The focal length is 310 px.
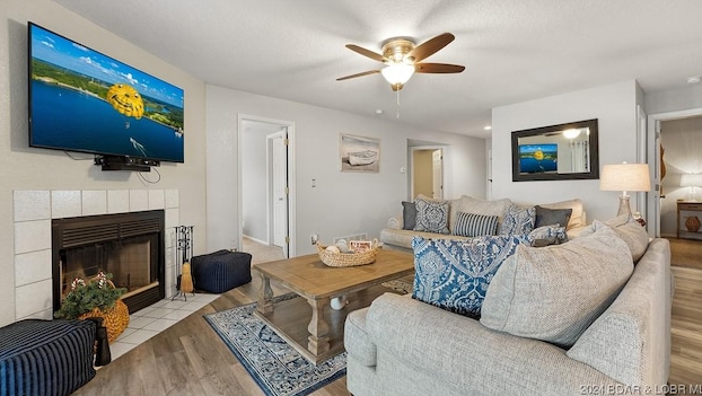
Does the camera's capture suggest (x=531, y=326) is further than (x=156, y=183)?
No

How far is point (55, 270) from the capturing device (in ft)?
6.87

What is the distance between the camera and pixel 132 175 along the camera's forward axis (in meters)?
2.72

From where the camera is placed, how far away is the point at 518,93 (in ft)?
12.9

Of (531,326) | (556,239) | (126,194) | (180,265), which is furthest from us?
(180,265)

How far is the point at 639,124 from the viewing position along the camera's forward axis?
3.66 metres

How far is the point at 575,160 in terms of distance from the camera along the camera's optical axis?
3.96 meters

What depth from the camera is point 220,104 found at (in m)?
3.79

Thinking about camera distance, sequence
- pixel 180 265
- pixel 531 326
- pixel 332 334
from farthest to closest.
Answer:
pixel 180 265 > pixel 332 334 > pixel 531 326

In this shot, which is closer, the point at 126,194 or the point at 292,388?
the point at 292,388

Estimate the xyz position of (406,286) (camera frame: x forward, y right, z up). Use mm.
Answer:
(3247, 594, -933)

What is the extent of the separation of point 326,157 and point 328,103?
2.68ft

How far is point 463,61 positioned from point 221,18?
7.10 ft

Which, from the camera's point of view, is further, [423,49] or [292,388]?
[423,49]

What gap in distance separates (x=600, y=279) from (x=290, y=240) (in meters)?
3.87

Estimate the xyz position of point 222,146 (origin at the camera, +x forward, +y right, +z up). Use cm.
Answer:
(381, -159, 65)

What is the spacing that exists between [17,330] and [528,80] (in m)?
4.73

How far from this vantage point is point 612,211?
3.72 metres

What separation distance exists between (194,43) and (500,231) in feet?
12.4

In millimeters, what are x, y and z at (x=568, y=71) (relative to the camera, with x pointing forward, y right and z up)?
(3226, 2313, 1347)

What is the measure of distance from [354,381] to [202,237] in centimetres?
285

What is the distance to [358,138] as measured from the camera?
5178mm

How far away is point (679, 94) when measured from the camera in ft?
12.6
